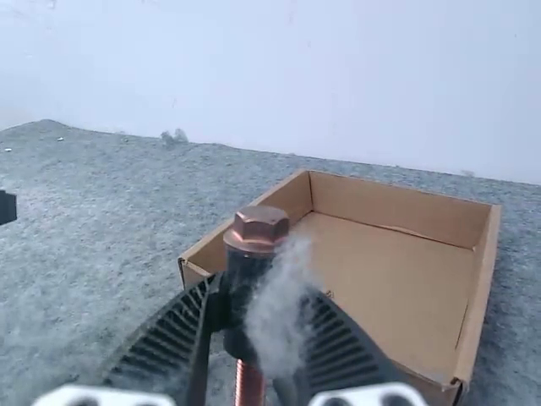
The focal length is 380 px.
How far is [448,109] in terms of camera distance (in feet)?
1.194

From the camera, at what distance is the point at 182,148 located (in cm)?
49.4

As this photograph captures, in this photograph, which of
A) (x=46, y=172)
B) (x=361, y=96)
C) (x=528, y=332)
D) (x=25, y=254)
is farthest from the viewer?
(x=46, y=172)

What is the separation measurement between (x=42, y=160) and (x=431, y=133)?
46.0cm

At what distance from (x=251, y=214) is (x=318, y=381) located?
0.163 feet

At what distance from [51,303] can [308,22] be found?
32.8cm

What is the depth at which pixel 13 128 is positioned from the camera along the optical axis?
60.1cm

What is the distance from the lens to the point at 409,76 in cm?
36.4

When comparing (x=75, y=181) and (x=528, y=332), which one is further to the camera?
(x=75, y=181)

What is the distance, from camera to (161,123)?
51.8cm

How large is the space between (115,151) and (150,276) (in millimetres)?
278

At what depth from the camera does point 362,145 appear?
1.365 feet

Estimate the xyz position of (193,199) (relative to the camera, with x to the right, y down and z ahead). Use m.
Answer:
(-0.084, -0.004, 0.371)

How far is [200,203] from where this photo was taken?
36.3cm

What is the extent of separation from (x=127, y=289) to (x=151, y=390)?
200 millimetres

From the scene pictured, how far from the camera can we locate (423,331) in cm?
21.7

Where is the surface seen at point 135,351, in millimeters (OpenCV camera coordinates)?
(-33, 34, 87)

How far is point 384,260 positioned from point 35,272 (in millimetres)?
256

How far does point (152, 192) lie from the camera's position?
0.389 metres

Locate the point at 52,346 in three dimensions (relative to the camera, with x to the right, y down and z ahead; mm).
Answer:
(-133, 84, 224)

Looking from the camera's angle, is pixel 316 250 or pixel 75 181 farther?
pixel 75 181

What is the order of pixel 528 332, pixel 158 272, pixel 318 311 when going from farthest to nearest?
1. pixel 158 272
2. pixel 528 332
3. pixel 318 311

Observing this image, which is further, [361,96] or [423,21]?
[361,96]
